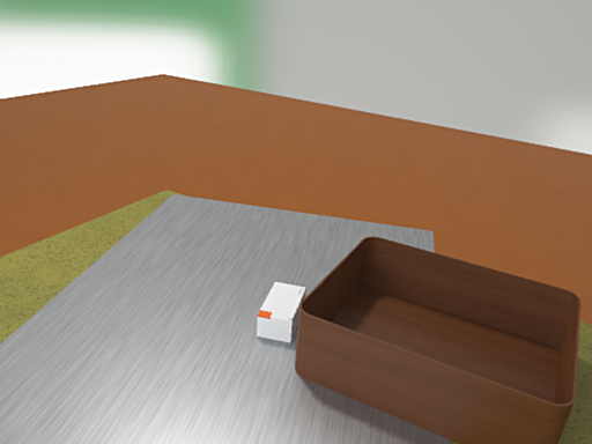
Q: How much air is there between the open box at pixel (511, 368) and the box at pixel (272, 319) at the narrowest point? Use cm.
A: approximately 1.7 centimeters
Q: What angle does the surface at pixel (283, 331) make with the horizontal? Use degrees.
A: approximately 90°
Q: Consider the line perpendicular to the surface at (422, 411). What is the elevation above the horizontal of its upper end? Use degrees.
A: approximately 0°
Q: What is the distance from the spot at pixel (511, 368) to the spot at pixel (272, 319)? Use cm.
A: approximately 22.0 centimeters
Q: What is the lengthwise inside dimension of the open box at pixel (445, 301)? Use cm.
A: approximately 20.4 centimeters
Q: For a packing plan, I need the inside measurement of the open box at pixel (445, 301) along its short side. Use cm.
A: approximately 16.5 centimeters
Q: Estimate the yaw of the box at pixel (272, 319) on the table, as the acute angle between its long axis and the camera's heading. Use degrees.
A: approximately 12°
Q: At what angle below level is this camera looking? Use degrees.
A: approximately 25°
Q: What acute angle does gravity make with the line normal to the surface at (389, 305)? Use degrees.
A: approximately 0°
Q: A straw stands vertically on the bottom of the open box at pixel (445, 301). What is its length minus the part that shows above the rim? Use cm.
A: approximately 6.2 centimeters
